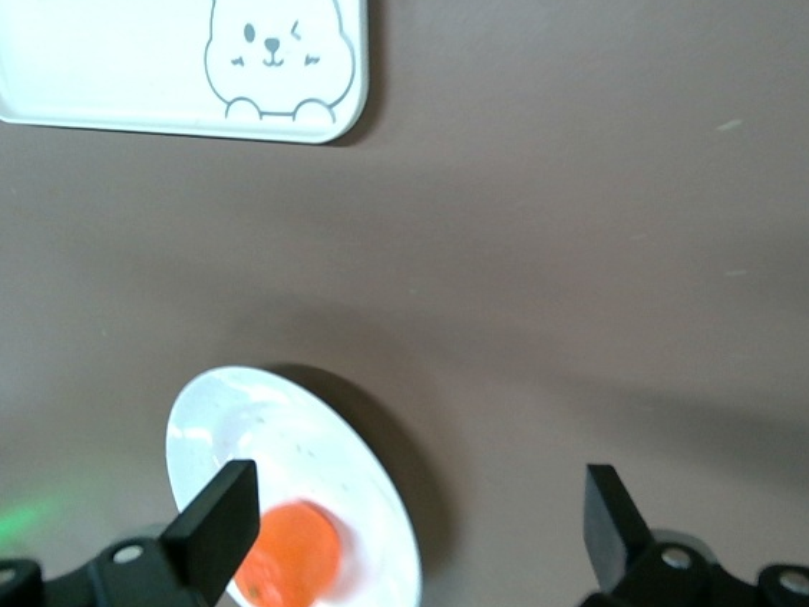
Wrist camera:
Input: Along the hand's up/down axis, how far is the orange @ (289, 568) from the gripper's pointing line, in mm? Positive means down.
Output: 157
Input: How far to the side of the end effector does the orange @ (289, 568) lie, in mm? Use signs: + is right.
Output: -102
Input: how far away is the orange @ (289, 568) from the camera in this shot
Measure in mm.
Output: 363
Input: Tell me how much farther the gripper must advance to line up with the plate @ (234, 413). Measure in mm.
Output: 238
